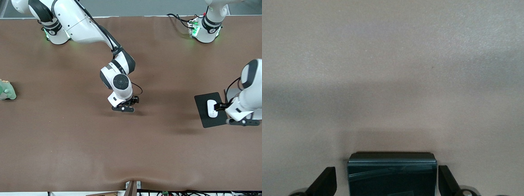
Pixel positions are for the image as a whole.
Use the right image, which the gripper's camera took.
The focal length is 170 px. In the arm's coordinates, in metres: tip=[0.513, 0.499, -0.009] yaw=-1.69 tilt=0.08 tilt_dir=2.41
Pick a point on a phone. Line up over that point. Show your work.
Phone: pixel (392, 181)
Going straight down, the gripper lands at: (387, 169)
Gap right in the picture ~ 0.006 m
Gap up in the picture ~ 0.005 m, after correcting for the viewing angle (in raw pixels, the point is below the landing spot)
Picture right, in the arm's axes = (cos(yaw), sin(yaw)) = (cos(-1.69), sin(-1.69)) = (-0.119, -0.993)
Picture up, in the arm's axes = (-sin(yaw), cos(yaw)) = (0.993, -0.119)
Move = gap right * picture right + gap up * picture up = 0.006 * (-0.119, -0.993) + 0.005 * (0.993, -0.119) = (0.004, -0.007) m
Target = tip + move = (0.513, 0.499) + (0.004, -0.007) = (0.517, 0.492) m
Distance to move = sqrt(0.004**2 + (-0.007)**2) = 0.008 m
Lined up already (within 0.02 m)? 0.008 < 0.02, so yes
